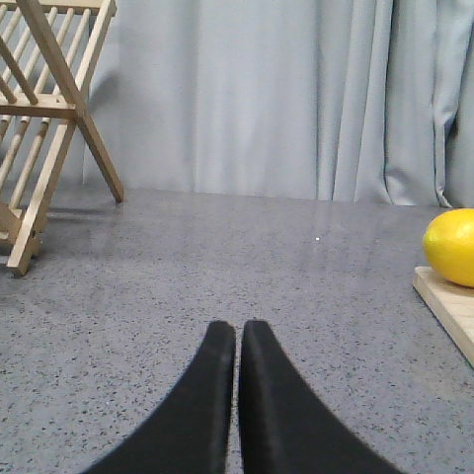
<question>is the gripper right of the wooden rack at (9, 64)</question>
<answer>Yep</answer>
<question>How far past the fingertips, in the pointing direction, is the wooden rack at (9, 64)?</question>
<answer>36.1 centimeters</answer>
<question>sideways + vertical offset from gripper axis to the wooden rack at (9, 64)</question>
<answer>Left by 19.9 centimeters; up by 4.6 centimeters</answer>
